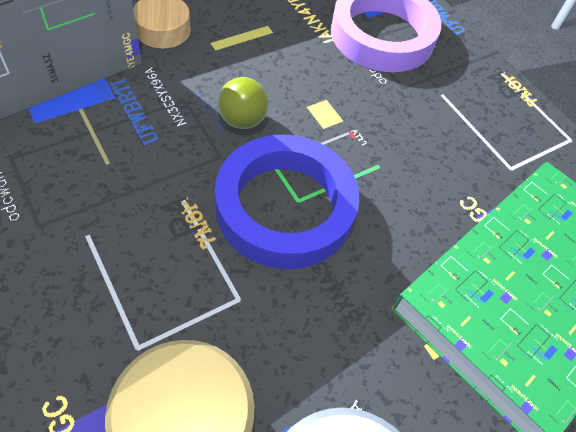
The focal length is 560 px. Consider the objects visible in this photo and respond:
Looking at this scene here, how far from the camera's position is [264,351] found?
378mm

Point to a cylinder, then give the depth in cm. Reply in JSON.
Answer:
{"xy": [162, 22], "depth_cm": 51.2}

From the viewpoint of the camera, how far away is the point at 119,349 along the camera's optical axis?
369 millimetres

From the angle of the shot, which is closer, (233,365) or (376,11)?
(233,365)

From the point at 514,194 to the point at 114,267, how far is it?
1.016ft

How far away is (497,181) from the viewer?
47.7 centimetres

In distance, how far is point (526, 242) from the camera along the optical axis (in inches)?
16.32

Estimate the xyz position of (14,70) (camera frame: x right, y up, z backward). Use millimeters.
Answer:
(-215, 114, -437)

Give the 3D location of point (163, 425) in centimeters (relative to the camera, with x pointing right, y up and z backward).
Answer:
(-7.0, -11.8, -31.3)

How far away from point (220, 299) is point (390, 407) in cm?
13.6

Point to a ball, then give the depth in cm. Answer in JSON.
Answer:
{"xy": [243, 103], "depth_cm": 44.8}

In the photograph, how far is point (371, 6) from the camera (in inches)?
22.87

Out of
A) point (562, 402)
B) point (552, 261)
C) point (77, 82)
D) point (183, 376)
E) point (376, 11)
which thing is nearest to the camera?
point (183, 376)

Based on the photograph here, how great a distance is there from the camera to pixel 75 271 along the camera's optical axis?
397 millimetres

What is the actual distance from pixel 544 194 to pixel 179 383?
0.312 metres

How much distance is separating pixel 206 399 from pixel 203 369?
17 millimetres

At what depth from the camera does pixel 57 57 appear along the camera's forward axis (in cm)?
45.3

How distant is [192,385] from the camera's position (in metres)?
0.327

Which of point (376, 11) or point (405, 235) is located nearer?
point (405, 235)
